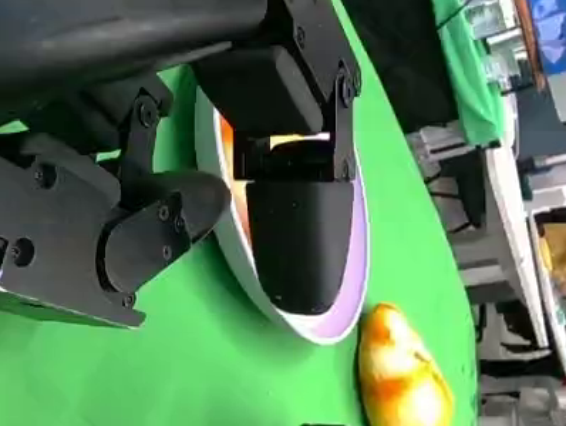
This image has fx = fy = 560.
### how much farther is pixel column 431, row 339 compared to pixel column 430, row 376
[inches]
About 8.0in.

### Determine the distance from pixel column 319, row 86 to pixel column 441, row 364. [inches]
About 21.9in.

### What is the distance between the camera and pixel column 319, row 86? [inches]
About 4.8in.

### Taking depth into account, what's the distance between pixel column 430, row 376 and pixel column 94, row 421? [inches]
About 10.8in.

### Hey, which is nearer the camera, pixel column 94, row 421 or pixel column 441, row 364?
Pixel column 94, row 421.

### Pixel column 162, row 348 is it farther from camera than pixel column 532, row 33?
No.

